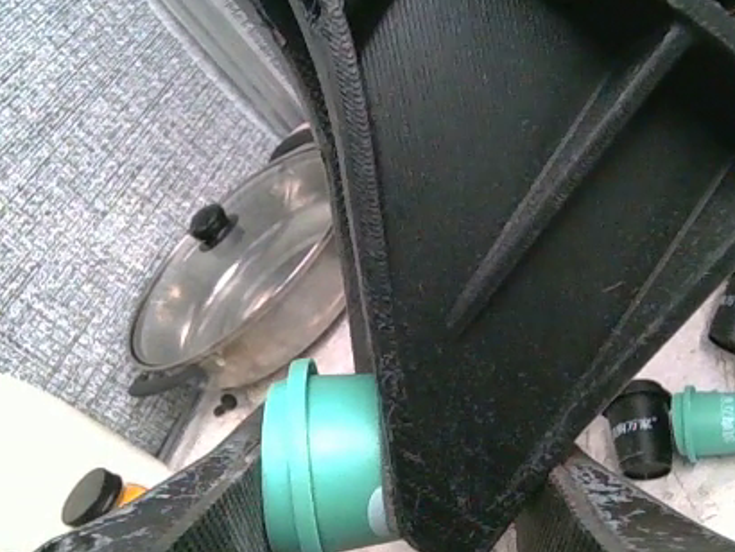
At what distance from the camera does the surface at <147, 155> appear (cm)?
Around 79.5 cm.
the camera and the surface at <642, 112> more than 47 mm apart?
yes
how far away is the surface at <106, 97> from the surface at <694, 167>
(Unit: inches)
Best guess: 30.1 in.
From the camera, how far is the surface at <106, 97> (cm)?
Close to 77.1 cm.
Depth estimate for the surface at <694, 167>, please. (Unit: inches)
Close to 3.8 in.
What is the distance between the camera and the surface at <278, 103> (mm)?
911 mm, roughly.
